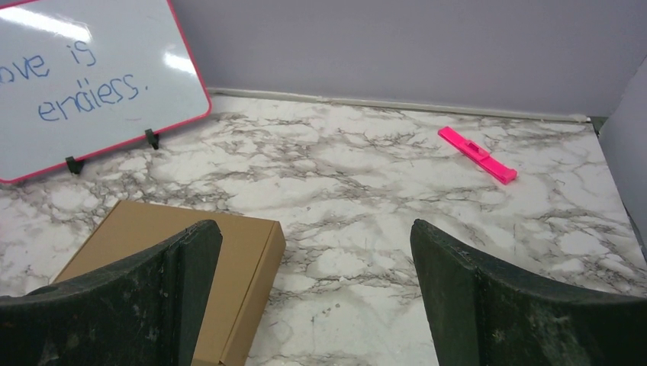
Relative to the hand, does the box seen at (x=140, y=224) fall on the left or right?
left
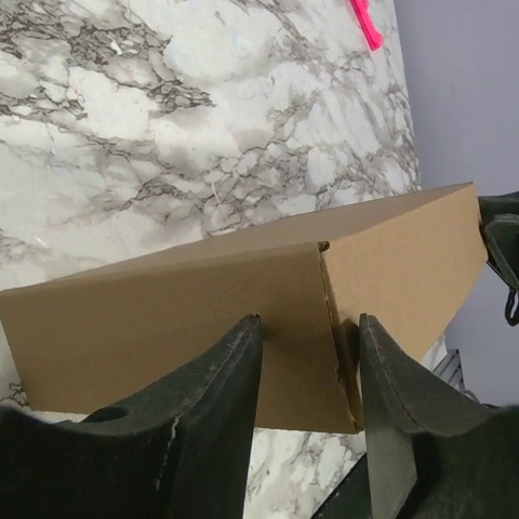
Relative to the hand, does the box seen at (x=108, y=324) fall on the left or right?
left
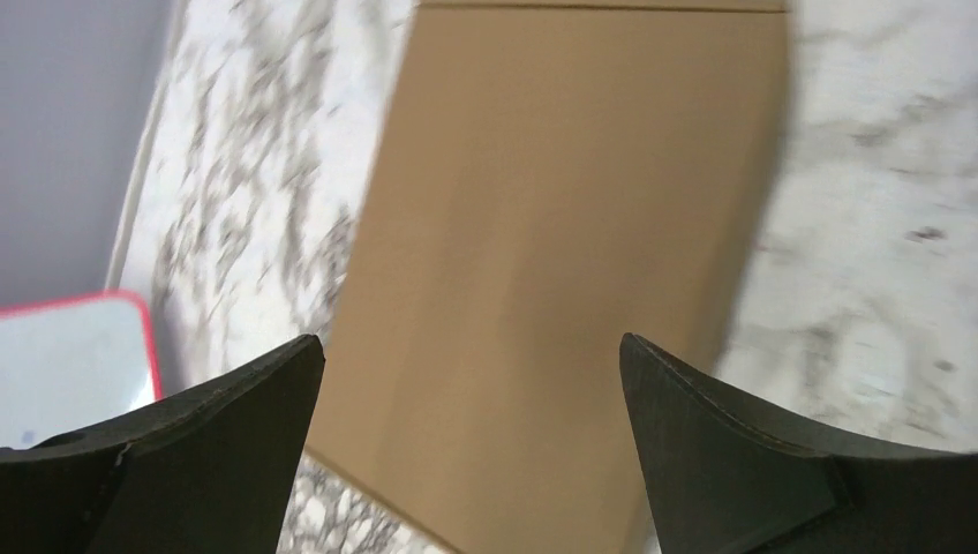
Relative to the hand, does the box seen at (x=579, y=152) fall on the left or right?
right
